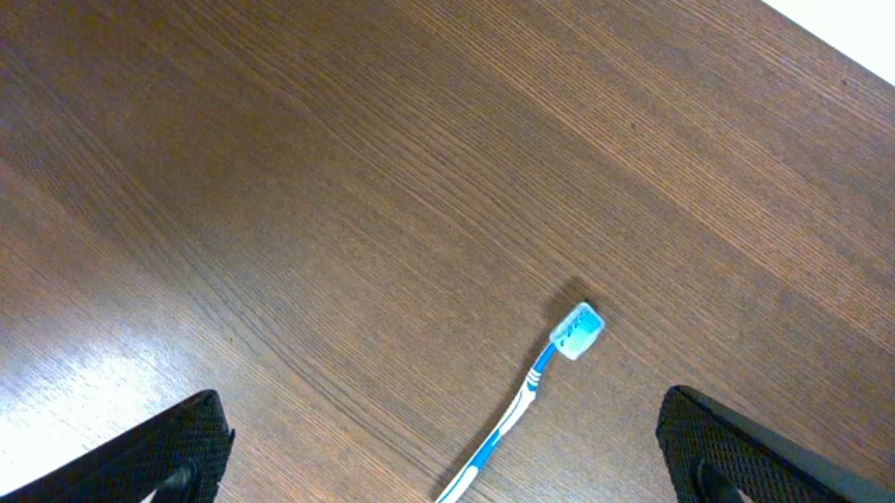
Q: Left or right of the gripper: the toothbrush?
A: right
Q: With 9 centimetres more along my pointing direction, would I still be short of the toothbrush?
A: yes
